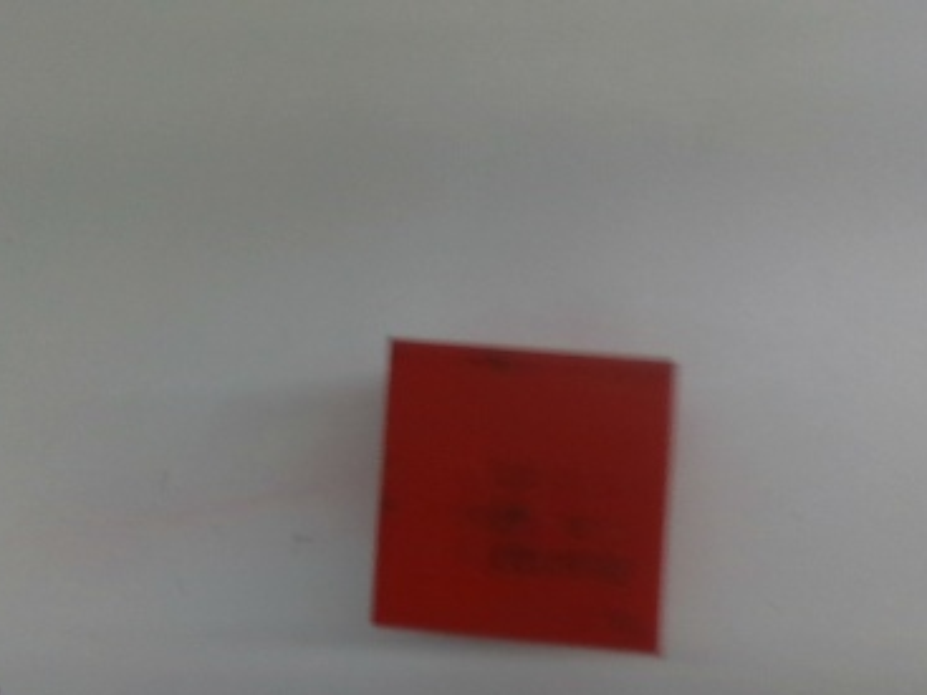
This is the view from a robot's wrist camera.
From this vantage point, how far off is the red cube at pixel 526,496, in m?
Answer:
0.196 m
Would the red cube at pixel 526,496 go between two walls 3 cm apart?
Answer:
nope
